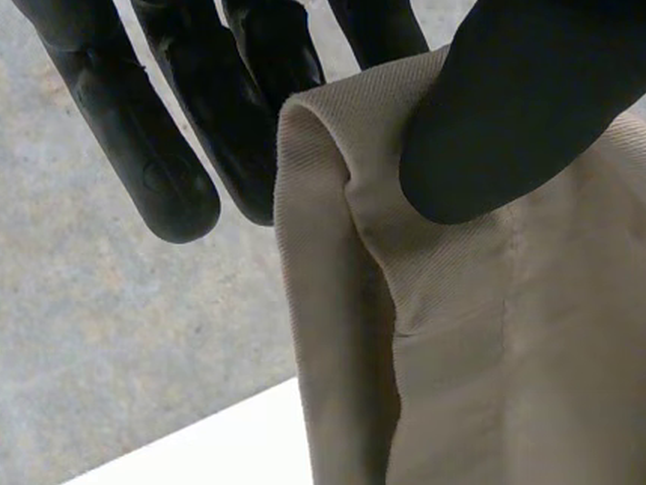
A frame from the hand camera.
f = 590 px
Q: Depth reading at the surface at (x=107, y=457)?
A: Close to 674 mm.
Q: I want to know how far the surface at (x=127, y=226) is from the camera.
A: 658 mm from the camera.
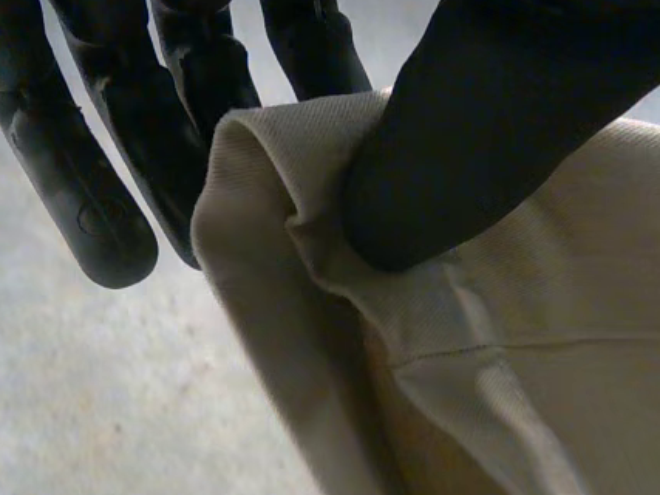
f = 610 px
Q: Depth reading at the surface at (x=159, y=410)?
A: Close to 787 mm.
Q: I want to know how far the surface at (x=388, y=5) is from the camera.
A: 1216 mm from the camera.
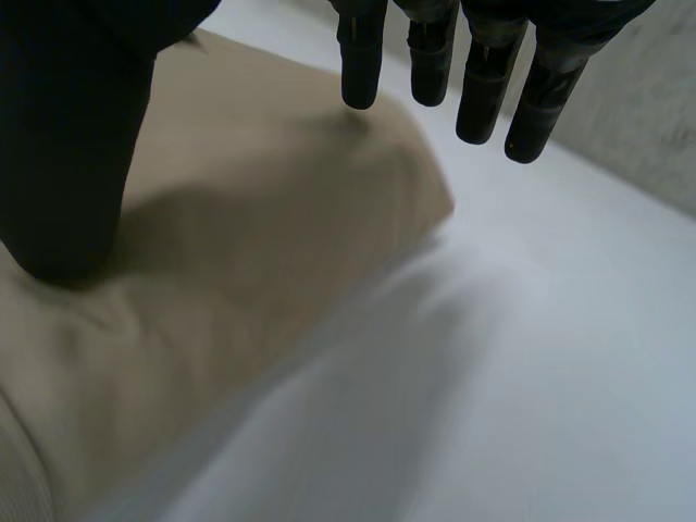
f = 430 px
Q: Depth reading at the surface at (x=429, y=270)?
A: Close to 252 mm.
Q: I want to know how far the surface at (x=611, y=136) is from the camera.
A: 544 mm from the camera.
